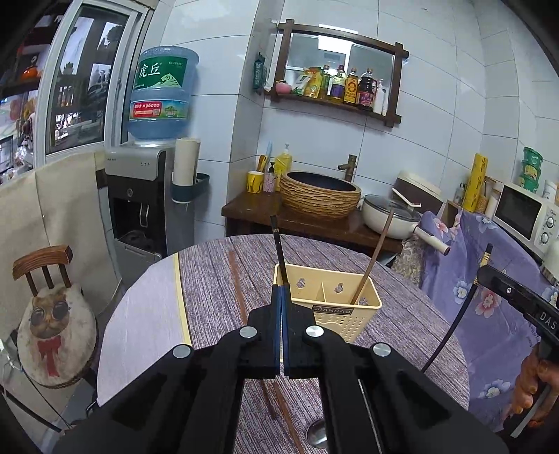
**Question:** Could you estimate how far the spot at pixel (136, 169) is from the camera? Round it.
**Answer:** 61 centimeters.

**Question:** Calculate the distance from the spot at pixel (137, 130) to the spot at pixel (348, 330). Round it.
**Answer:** 90 centimeters.

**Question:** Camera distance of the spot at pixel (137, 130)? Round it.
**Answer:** 61 centimeters.

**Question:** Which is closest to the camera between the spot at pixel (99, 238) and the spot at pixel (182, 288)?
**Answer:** The spot at pixel (182, 288).

